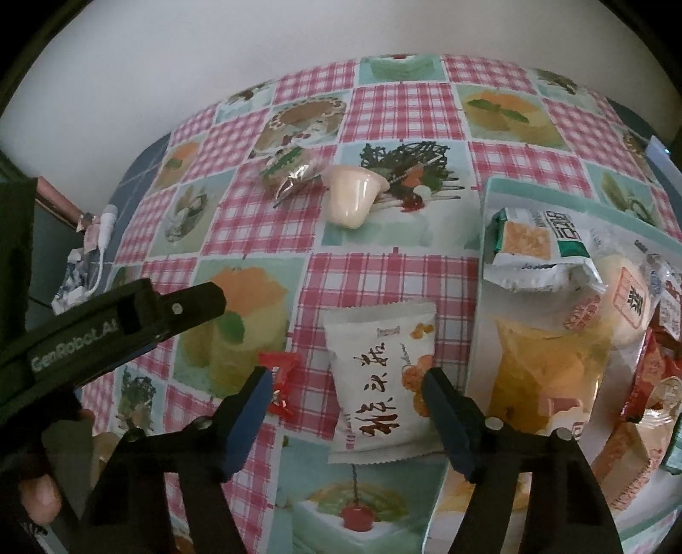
> Of the wrapped cookie at pixel (285, 170) and the cream jelly cup at pixel (354, 197), which has the smaller depth?
the cream jelly cup
> Under 2 inches from the camera, the surface at (521, 271)? Reply YES or NO.
NO
> Tell me which of the small red candy at pixel (278, 376) and the green-and-white packet at pixel (536, 247) sits nearer to the lens.
the green-and-white packet
> Which is the more distant of the surface at (219, 284) and the surface at (322, 488)?
the surface at (219, 284)
> Tell me the distance from the viewpoint to the white snack packet at pixel (379, 375). Round it. Write numbers in words.
five inches
> Report the depth value at the surface at (370, 504). Round it. Write numbers in words.
five inches
> depth from camera for the yellow bag at pixel (550, 367)
Round it. Write numbers in words.
three inches
> Range to the surface at (350, 517)? Round it. Write numbers in words.
five inches
